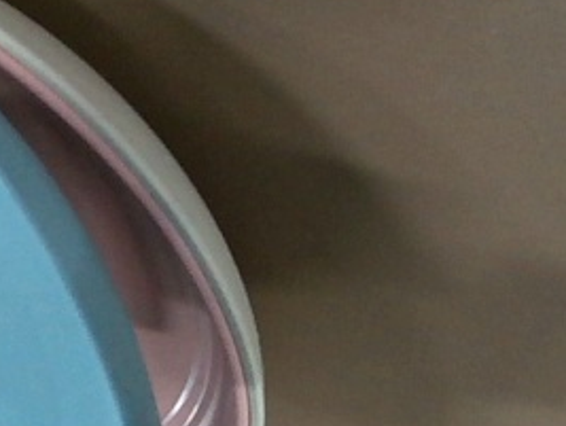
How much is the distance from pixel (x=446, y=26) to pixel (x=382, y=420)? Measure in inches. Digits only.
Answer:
4.5
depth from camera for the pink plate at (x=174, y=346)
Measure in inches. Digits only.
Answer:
7.3
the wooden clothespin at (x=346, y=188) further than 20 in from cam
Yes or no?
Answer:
Not visible
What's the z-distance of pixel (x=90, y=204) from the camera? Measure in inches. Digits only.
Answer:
6.8
